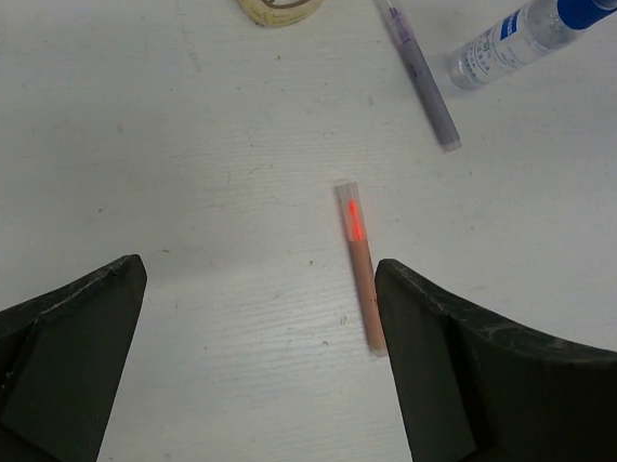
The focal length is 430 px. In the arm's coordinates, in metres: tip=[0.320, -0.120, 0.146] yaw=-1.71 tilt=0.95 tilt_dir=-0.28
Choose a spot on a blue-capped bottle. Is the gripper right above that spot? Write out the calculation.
Blue-capped bottle: at (552, 21)
Going straight down, the gripper lands at: (228, 255)
Error right in the image ≈ 0.156 m
Error up in the image ≈ 0.123 m
Image right, in the arm's axes = (cos(yaw), sin(yaw)) = (cos(-1.71), sin(-1.71)) = (-0.139, -0.990)
Image up, in the arm's axes = (-sin(yaw), cos(yaw)) = (0.990, -0.139)
Move = error right × image right + error up × image up = 0.156 × (-0.139, -0.990) + 0.123 × (0.990, -0.139) = (0.100, -0.172) m
Target = tip + move = (0.320, -0.120) + (0.100, -0.172) = (0.420, -0.292) m
Length of the move = √(0.100² + (-0.172)²) = 0.199 m
Lined up (within 0.02 m)? 0.199 ≥ 0.02, so no
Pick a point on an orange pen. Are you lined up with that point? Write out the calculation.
Orange pen: at (348, 190)
Going straight down, the gripper lands at: (228, 255)
Error right in the image ≈ 0.077 m
Error up in the image ≈ 0.043 m
Image right, in the arm's axes = (cos(yaw), sin(yaw)) = (cos(-1.71), sin(-1.71)) = (-0.139, -0.990)
Image up, in the arm's axes = (-sin(yaw), cos(yaw)) = (0.990, -0.139)
Move = error right × image right + error up × image up = 0.077 × (-0.139, -0.990) + 0.043 × (0.990, -0.139) = (0.032, -0.082) m
Target = tip + move = (0.320, -0.120) + (0.032, -0.082) = (0.352, -0.202) m
Length of the move = √(0.032² + (-0.082)²) = 0.088 m
Lined up (within 0.02 m)? 0.088 ≥ 0.02, so no
